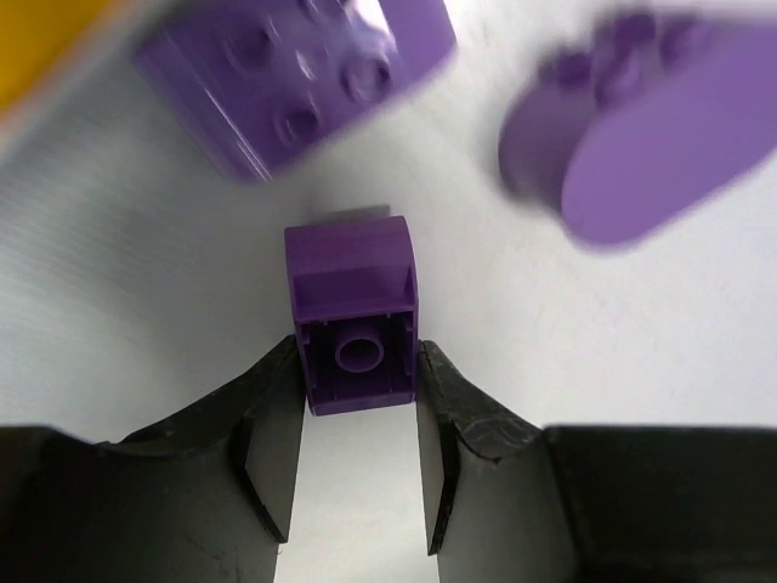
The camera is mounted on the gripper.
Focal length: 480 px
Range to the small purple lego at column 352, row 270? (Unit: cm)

11.6 centimeters.

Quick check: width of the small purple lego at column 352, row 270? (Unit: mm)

30 millimeters.

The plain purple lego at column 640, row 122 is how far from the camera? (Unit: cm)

9.9 centimeters.

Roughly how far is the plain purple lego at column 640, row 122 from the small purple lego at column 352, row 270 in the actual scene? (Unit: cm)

7.0 centimeters.

